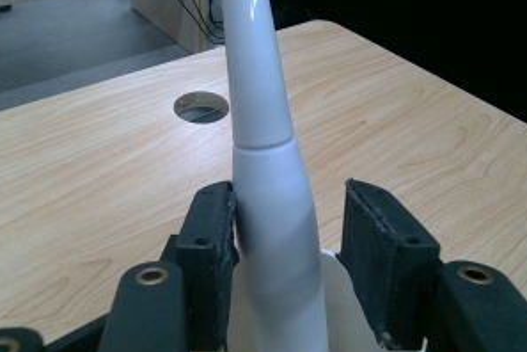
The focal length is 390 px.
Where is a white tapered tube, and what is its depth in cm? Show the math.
Position in the image: (277, 233)
Edges: (238, 196), (309, 187)
Span in the image = √((309 − 238)² + (196 − 187)²) = 72 px
Real span ≈ 1.8 cm
Depth = focal length × real span ÷ span in the image = 390 × 1.8 ÷ 72 = 9.8 cm
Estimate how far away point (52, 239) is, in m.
0.24
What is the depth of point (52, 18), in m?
1.69
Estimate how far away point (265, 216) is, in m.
0.10
